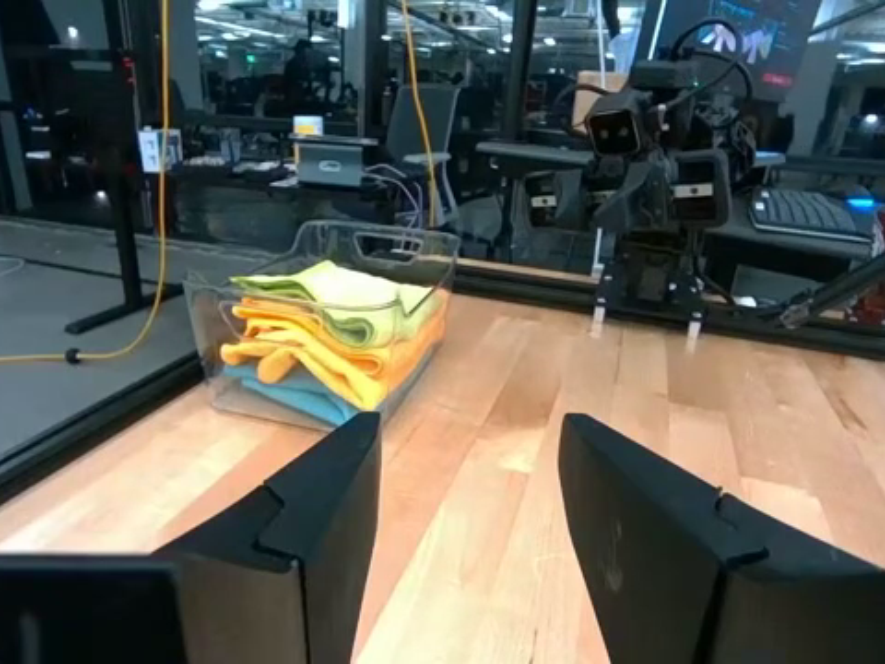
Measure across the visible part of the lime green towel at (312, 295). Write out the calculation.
Actual size: about 15.7 cm
Edge pixels: (241, 277), (423, 325)
Apparent size = sqrt((423 - 241)^2 + (325 - 277)^2) = 188 px
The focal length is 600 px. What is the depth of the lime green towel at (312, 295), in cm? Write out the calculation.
Depth = focal length * actual size / apparent size = 600 * 15.7 / 188 = 50.1 cm
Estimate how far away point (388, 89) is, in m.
2.919
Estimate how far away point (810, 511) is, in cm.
38.8
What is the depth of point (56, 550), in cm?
32.0
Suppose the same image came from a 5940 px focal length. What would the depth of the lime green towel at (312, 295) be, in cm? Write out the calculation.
Depth = focal length * actual size / apparent size = 5940 * 15.7 / 188 = 496.1 cm
